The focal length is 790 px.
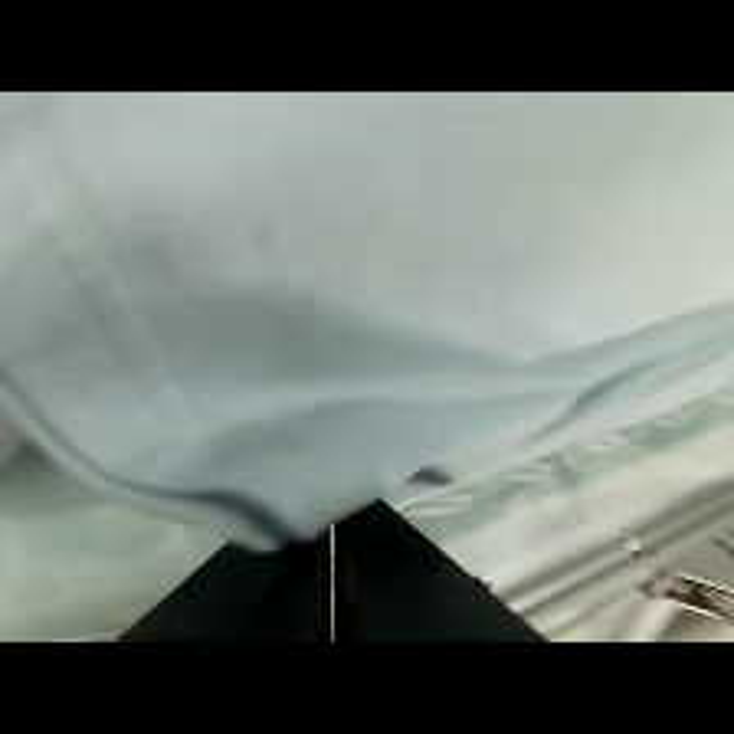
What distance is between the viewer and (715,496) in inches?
13.50

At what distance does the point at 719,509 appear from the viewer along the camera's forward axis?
1.124 feet

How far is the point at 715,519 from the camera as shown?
0.340 metres

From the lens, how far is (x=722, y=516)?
1.121 ft

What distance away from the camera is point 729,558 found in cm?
32.9

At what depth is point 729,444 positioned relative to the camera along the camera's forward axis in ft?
1.039
